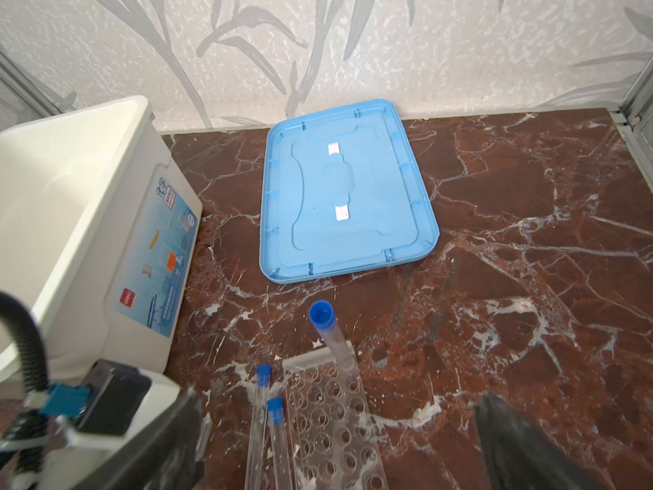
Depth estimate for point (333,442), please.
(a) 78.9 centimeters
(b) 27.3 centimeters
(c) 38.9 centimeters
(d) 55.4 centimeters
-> (b) 27.3 centimeters
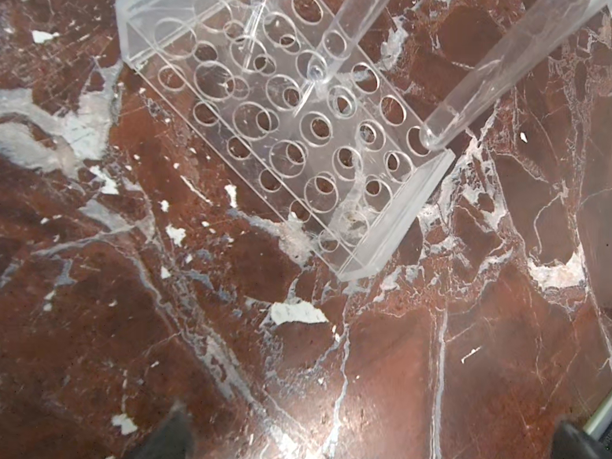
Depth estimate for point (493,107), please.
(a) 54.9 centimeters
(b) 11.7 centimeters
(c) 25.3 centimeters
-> (c) 25.3 centimeters
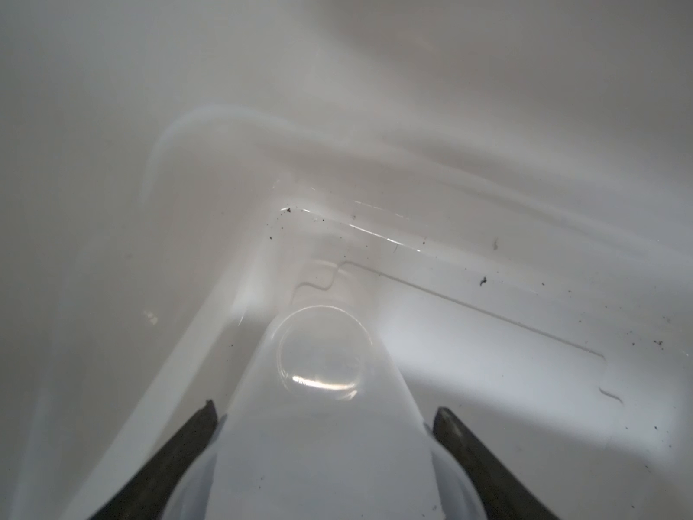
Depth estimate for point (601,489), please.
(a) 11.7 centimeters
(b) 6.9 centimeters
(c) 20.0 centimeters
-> (c) 20.0 centimeters
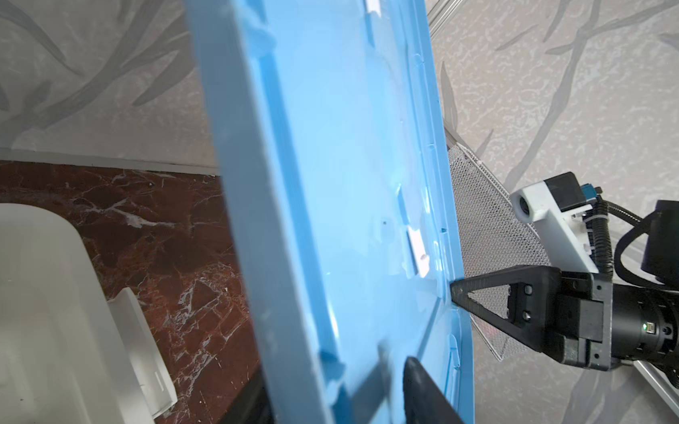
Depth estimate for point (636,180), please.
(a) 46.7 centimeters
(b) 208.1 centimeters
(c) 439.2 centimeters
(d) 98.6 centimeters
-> (a) 46.7 centimeters
